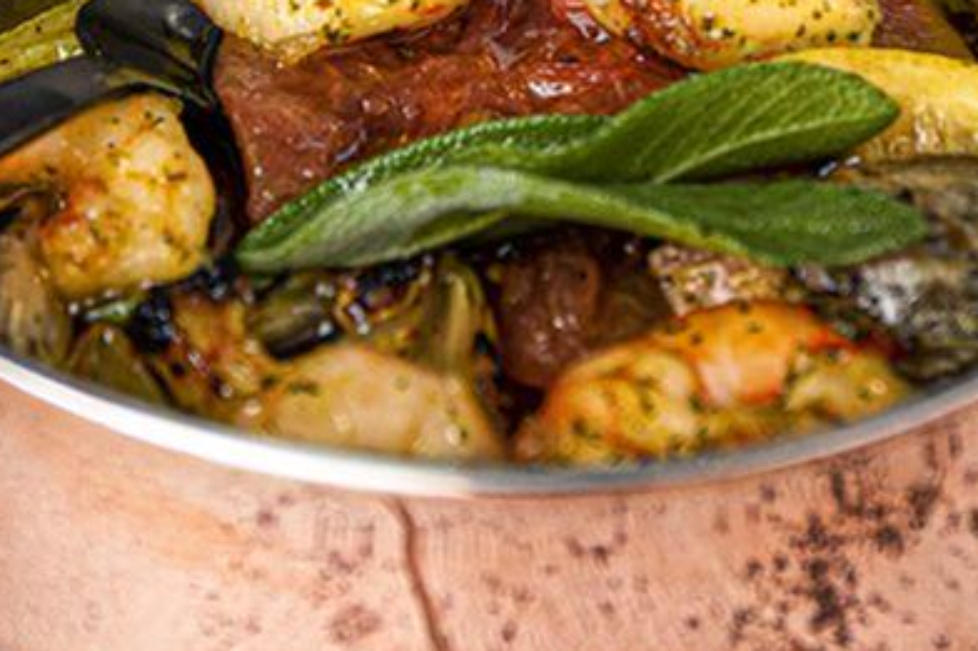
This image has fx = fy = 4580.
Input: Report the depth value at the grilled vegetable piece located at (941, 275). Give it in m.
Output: Approx. 0.429 m
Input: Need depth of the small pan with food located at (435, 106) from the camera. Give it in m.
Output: Approx. 0.467 m
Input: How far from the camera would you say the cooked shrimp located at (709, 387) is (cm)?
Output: Approx. 41.5 cm
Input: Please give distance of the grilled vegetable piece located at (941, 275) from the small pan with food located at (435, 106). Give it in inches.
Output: Approx. 2.4 in
